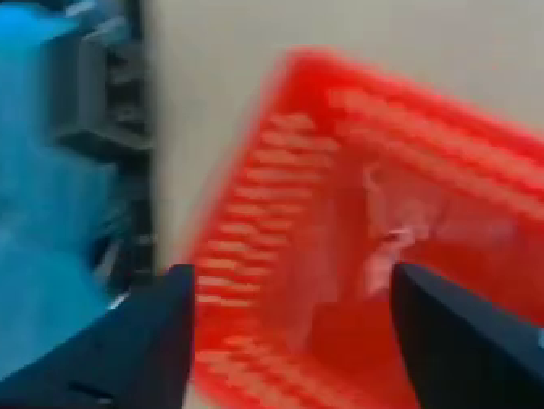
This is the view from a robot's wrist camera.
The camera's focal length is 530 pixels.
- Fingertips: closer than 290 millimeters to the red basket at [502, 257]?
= yes
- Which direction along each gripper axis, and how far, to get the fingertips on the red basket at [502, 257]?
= right: 87 millimeters, down: 37 millimeters and forward: 93 millimeters
